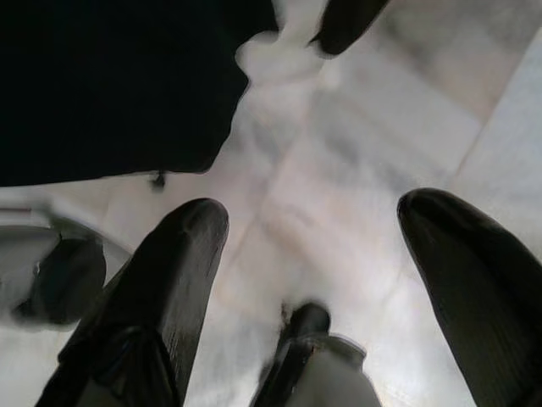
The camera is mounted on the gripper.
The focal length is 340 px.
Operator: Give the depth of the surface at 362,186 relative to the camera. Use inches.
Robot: 24.5
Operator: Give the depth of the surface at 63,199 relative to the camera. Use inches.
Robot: 28.9
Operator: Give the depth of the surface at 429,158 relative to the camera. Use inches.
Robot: 24.0
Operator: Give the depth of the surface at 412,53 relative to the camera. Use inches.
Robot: 24.6
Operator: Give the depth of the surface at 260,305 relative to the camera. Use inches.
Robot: 25.0
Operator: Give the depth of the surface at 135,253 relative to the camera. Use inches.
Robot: 2.7
